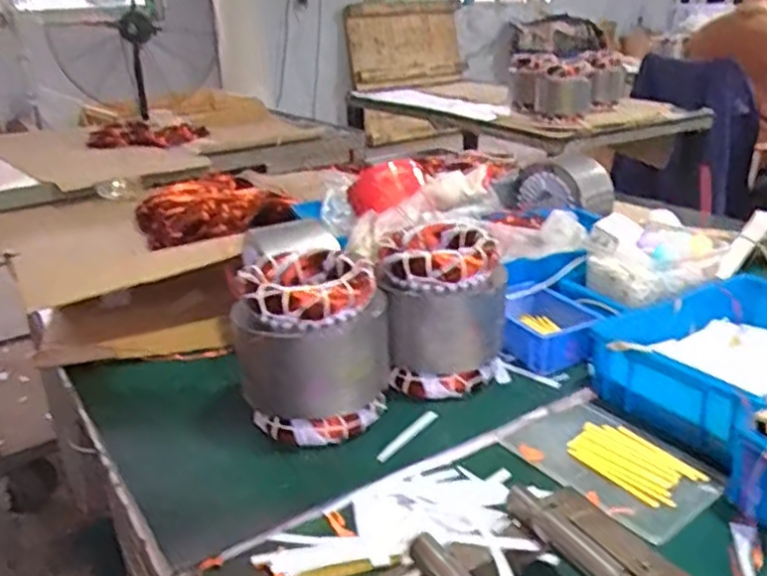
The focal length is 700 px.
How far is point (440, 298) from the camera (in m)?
0.721
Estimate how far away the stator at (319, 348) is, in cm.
71.9
